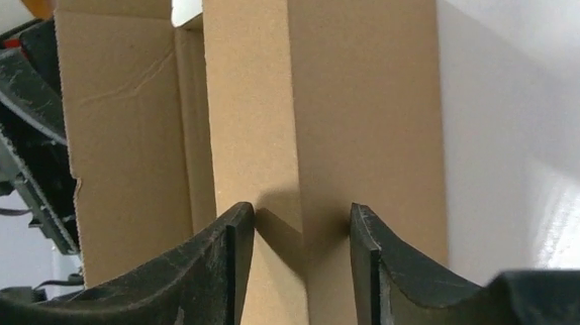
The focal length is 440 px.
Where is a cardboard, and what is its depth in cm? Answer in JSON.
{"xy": [320, 33], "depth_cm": 14.3}
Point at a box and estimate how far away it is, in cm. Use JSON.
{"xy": [314, 94], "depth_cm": 14.1}
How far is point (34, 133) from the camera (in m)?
0.195
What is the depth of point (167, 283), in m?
0.079
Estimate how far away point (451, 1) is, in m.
0.190
